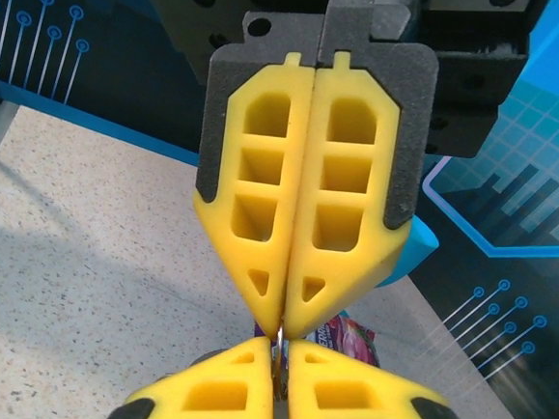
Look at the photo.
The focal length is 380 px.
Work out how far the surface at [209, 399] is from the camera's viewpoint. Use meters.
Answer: 0.071 meters.
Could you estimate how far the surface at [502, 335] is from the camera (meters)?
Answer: 0.598 meters.
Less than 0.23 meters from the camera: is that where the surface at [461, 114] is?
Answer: Yes.
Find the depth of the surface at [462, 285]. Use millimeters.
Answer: 675 millimeters.
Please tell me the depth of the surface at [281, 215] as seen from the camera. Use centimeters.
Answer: 8.5 centimeters.
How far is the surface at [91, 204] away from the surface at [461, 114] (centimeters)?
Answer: 40.7 centimeters.
